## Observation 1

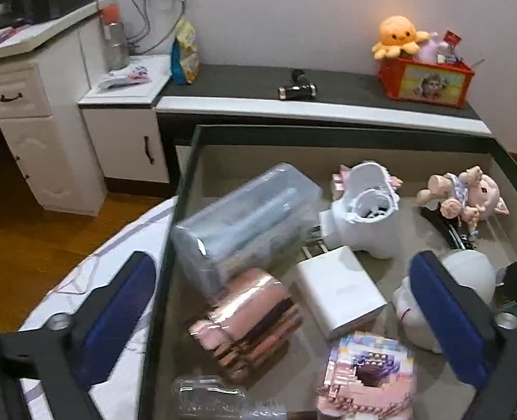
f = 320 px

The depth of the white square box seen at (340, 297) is 7 inches.
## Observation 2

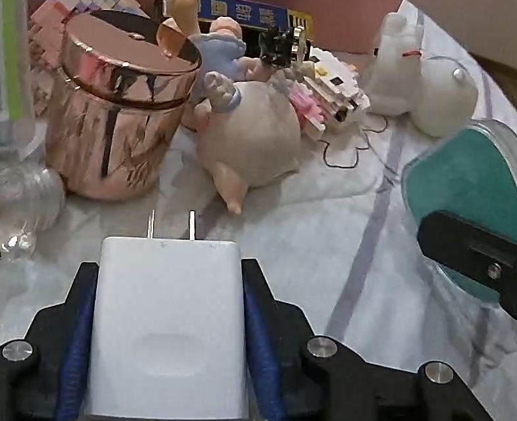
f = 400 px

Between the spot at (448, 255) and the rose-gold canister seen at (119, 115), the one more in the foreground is the rose-gold canister seen at (119, 115).
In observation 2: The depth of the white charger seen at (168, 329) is 4 inches.
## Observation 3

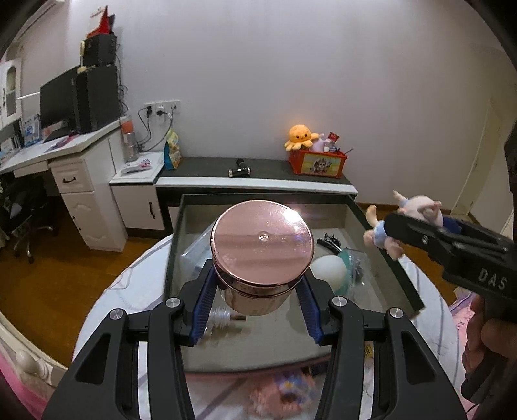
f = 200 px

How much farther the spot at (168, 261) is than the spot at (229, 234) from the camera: 4 inches.
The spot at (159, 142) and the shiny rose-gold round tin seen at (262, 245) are 53 inches apart.
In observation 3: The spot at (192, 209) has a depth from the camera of 11 inches.
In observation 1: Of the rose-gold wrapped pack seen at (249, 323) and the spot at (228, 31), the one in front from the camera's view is the rose-gold wrapped pack seen at (249, 323).
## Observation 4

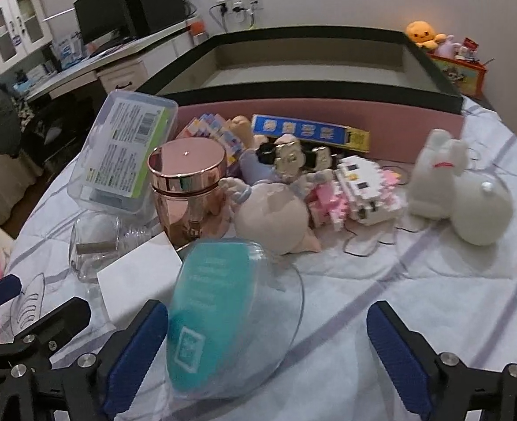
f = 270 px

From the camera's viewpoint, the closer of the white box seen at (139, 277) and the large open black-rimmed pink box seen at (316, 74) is the white box.
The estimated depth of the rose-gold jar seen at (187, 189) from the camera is 5 inches.
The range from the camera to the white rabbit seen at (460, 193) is 5 inches.
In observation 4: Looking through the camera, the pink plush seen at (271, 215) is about 5 inches away.
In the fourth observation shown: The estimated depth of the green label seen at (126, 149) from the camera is 7 inches.
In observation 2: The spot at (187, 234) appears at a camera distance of 5 inches.
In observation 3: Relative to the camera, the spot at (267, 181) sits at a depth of 42 inches.
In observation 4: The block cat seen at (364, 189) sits 5 inches from the camera.
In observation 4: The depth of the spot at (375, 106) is 6 inches.
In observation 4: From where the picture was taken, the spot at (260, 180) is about 6 inches away.
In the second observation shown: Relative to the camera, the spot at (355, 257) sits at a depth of 6 inches.
